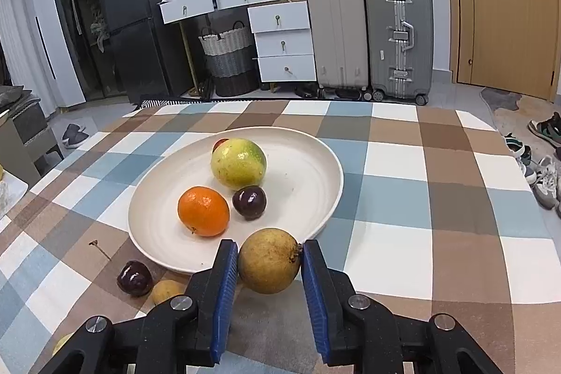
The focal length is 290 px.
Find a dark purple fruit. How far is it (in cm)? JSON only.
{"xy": [249, 202], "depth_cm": 24.5}
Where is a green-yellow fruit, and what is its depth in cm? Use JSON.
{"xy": [238, 163], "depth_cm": 26.1}
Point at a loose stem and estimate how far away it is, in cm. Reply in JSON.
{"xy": [95, 244], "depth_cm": 25.9}
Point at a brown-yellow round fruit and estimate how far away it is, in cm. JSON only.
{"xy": [267, 260], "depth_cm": 11.9}
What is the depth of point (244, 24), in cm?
184.7
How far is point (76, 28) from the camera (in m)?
2.148
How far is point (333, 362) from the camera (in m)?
0.064
